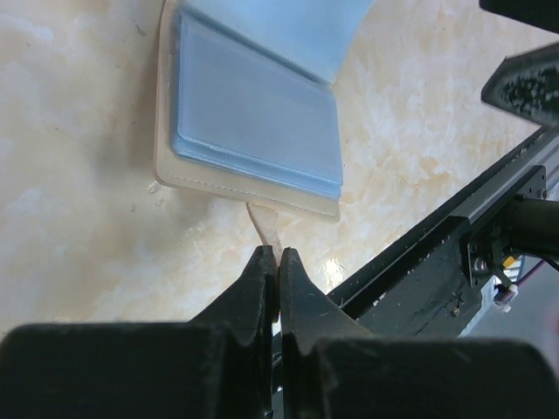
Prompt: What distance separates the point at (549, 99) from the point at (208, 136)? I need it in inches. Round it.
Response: 4 in.

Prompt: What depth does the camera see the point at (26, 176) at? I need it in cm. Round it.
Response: 14 cm.

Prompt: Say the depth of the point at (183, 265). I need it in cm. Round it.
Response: 19 cm.

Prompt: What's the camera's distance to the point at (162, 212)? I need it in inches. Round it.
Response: 7 in.

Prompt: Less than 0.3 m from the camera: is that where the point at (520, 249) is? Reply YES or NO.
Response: NO.

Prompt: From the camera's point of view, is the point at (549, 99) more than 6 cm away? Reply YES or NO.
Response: YES.

